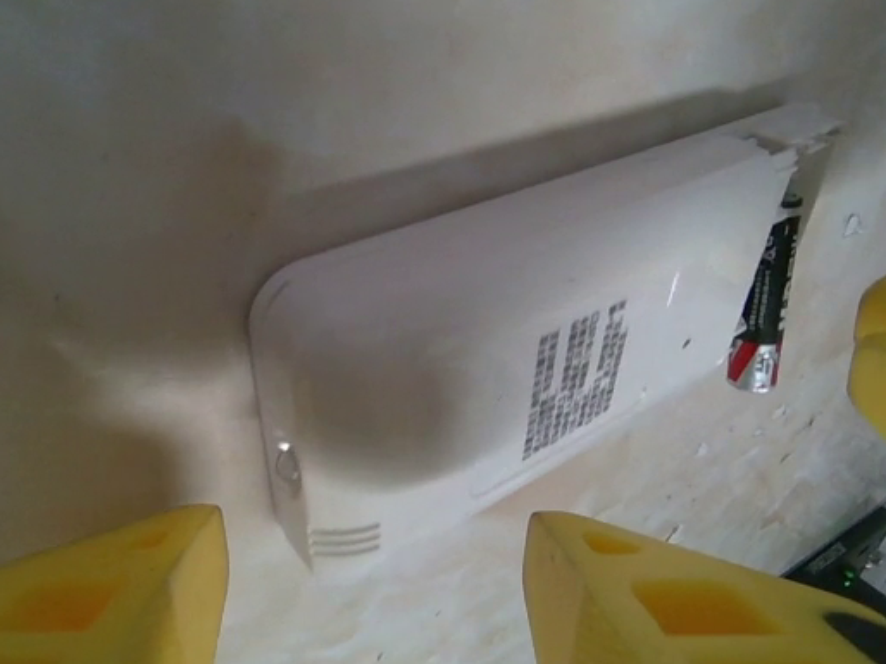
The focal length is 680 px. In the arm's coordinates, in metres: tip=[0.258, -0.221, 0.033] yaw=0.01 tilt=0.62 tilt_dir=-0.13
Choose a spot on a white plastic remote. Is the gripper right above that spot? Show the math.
White plastic remote: at (469, 375)
Spot straight below the gripper: (365, 527)
Gap right in the picture ≈ 0.016 m
Gap up in the picture ≈ 0.020 m
Picture right, in the arm's axes = (cos(yaw), sin(yaw)) = (cos(0.01), sin(0.01)) = (1.000, 0.010)
Picture up, in the arm's axes = (-sin(yaw), cos(yaw)) = (-0.010, 1.000)
Move = gap right × picture right + gap up × picture up = 0.016 × (1.000, 0.010) + 0.020 × (-0.010, 1.000) = (0.016, 0.020) m
Target = tip + move = (0.258, -0.221) + (0.016, 0.020) = (0.274, -0.201) m
Length of the move = √(0.016² + 0.020²) = 0.026 m
Lined up (within 0.02 m)? 0.026 ≥ 0.02, so no
